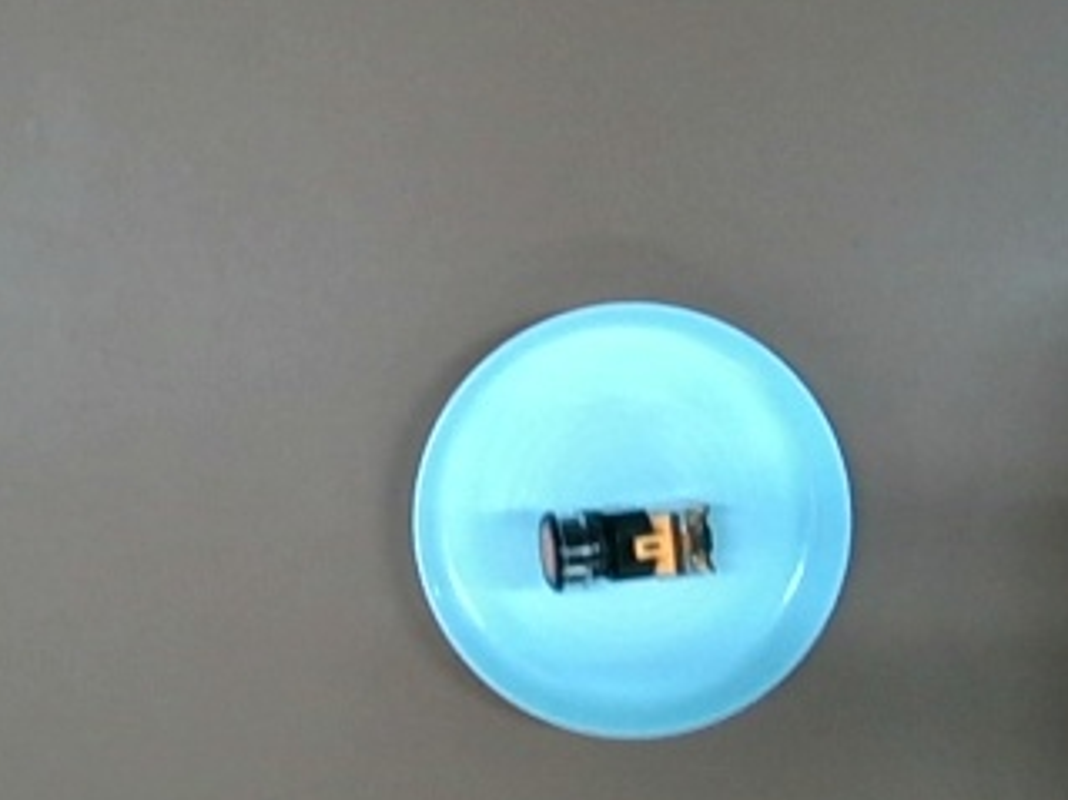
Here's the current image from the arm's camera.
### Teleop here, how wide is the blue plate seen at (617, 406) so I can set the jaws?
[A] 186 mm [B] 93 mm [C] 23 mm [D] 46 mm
A

